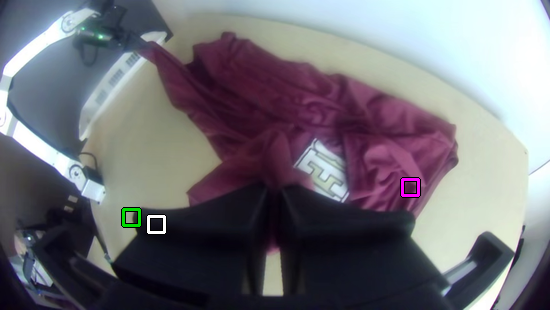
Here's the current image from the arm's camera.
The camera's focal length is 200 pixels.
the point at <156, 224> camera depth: 0.036 m.
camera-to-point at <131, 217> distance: 0.303 m.
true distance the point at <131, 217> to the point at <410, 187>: 0.518 m.
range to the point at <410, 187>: 0.234 m.
